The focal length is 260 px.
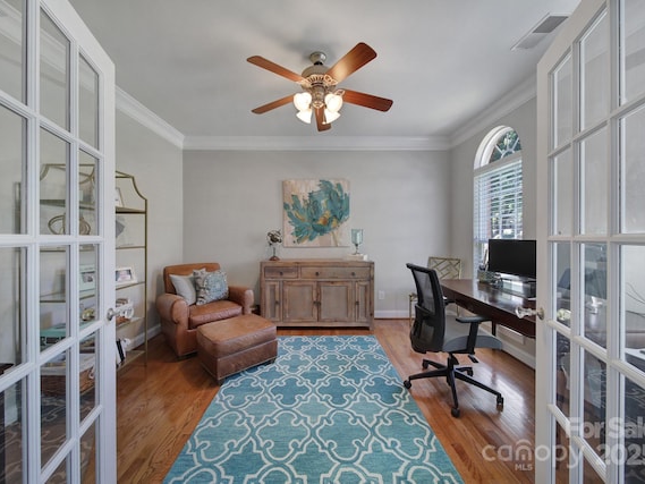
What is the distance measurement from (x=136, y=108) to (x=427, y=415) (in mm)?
3816

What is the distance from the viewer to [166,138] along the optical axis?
3.27m

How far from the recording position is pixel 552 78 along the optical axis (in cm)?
104

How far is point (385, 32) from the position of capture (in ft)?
5.73

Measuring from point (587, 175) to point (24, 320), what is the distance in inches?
69.4

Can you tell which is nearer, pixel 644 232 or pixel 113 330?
pixel 644 232

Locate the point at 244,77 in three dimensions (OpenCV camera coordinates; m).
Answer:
(-0.67, -1.41, 2.22)

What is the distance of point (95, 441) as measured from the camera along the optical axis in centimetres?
100

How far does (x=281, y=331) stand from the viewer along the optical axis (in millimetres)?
3299

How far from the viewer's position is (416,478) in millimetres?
1327

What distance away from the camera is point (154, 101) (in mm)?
2641

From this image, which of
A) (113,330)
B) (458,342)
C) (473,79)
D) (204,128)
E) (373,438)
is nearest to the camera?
(113,330)

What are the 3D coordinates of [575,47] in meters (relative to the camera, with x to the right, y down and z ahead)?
(0.86, -0.67, 0.90)

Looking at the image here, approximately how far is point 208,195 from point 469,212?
3.55m

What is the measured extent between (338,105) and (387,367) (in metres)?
2.25

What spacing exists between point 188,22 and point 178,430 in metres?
2.58

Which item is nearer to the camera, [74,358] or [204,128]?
[74,358]

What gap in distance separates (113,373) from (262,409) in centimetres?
104

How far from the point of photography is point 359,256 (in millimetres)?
3563

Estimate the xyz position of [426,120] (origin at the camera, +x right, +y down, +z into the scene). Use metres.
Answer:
(1.25, -1.46, 3.15)

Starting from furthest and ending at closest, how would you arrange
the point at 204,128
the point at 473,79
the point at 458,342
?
the point at 204,128
the point at 473,79
the point at 458,342

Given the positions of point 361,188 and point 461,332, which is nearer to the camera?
point 461,332

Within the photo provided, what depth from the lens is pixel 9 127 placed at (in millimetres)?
675
